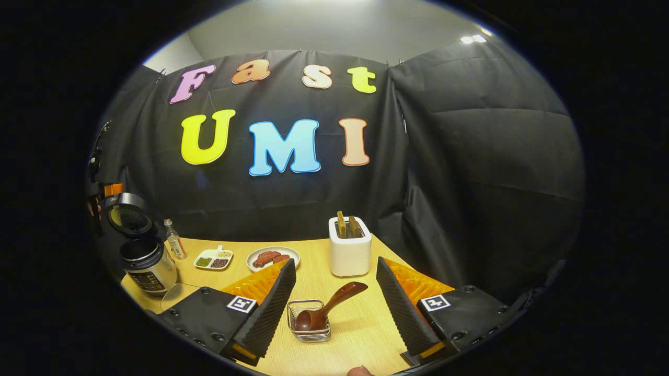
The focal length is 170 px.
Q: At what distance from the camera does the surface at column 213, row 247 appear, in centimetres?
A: Approximately 61.1 centimetres
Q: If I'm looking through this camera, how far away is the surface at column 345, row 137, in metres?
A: Approximately 0.938 metres
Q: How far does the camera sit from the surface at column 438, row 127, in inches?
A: Approximately 28.4 inches
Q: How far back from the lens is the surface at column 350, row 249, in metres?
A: Approximately 0.458 metres
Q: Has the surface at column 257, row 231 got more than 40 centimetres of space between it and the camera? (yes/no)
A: Yes
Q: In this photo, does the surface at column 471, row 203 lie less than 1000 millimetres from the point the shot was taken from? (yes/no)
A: Yes
